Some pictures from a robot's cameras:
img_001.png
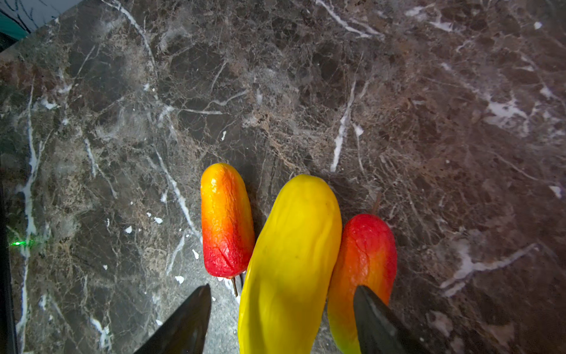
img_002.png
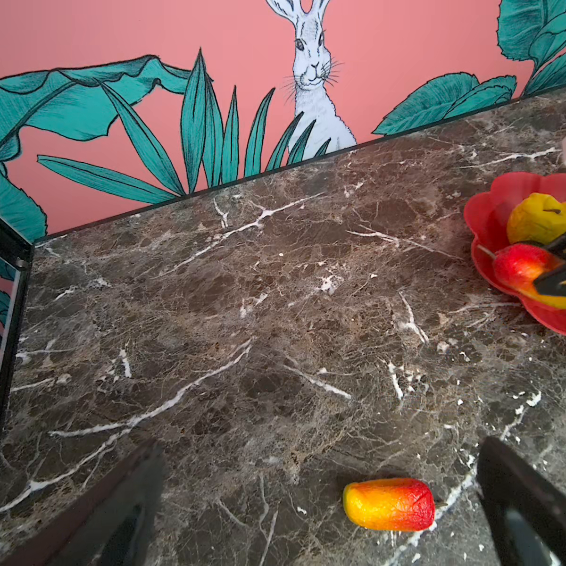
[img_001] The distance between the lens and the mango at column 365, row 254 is twelve centimetres.
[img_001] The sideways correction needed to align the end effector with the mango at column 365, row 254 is five centimetres to the right.
